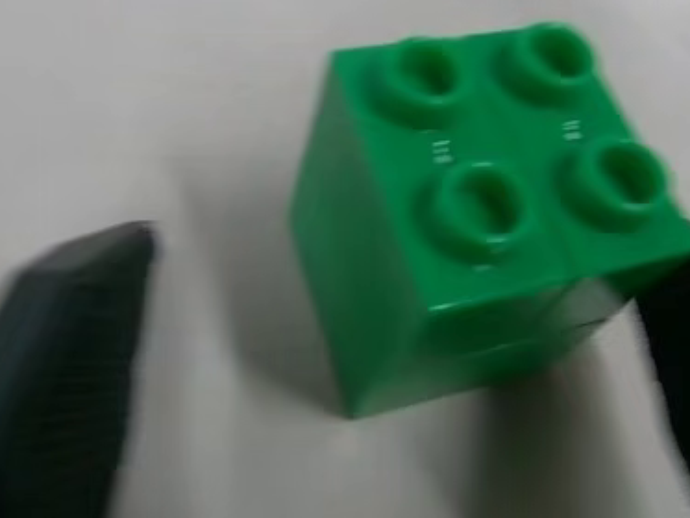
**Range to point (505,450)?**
97 mm

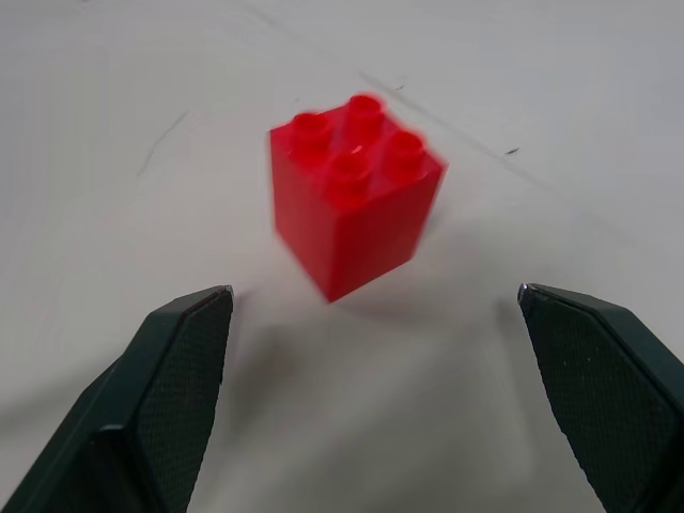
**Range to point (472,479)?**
88 mm

